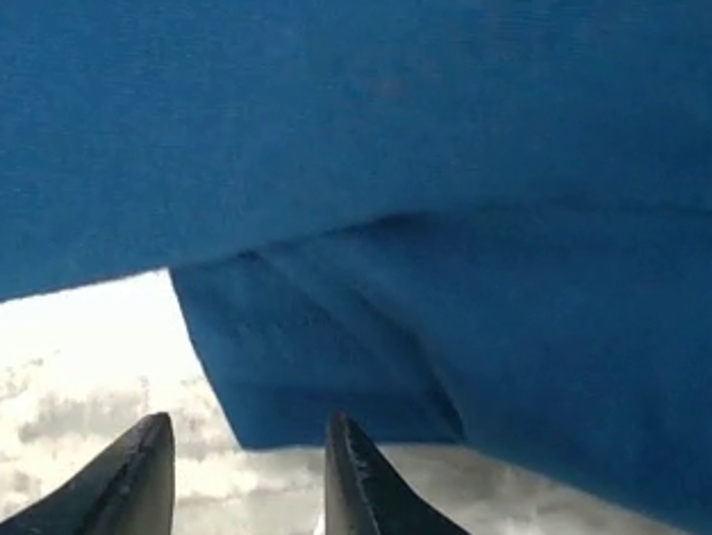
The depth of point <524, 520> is 0.18 metres.
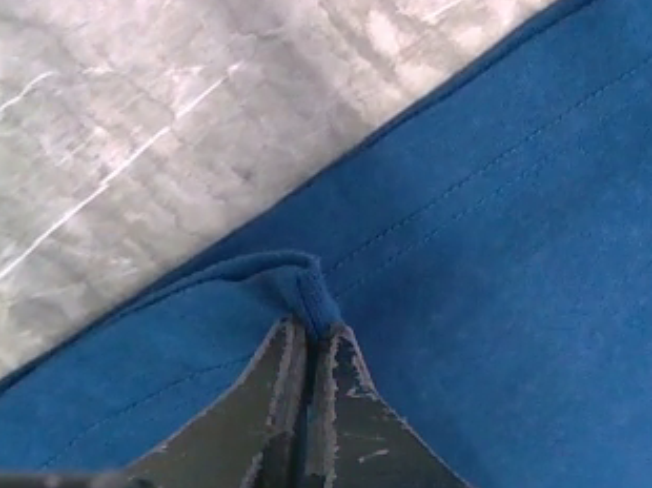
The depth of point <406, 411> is 0.21 metres.
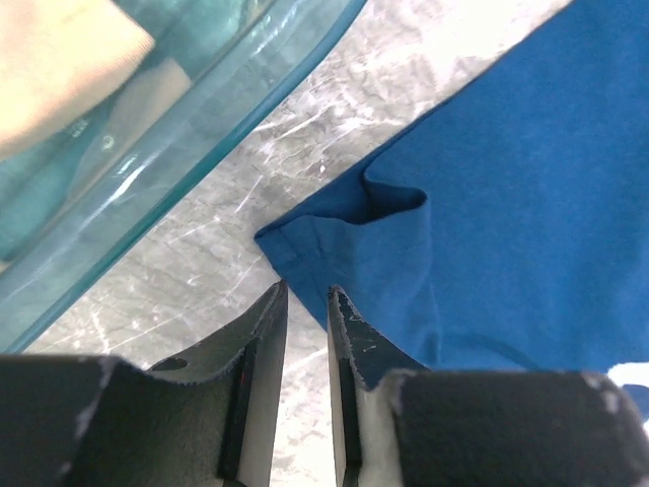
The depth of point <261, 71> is 0.08 metres.
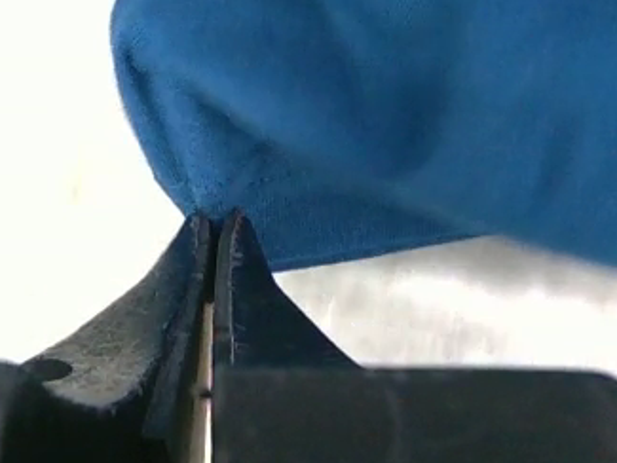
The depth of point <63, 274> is 0.18 metres.
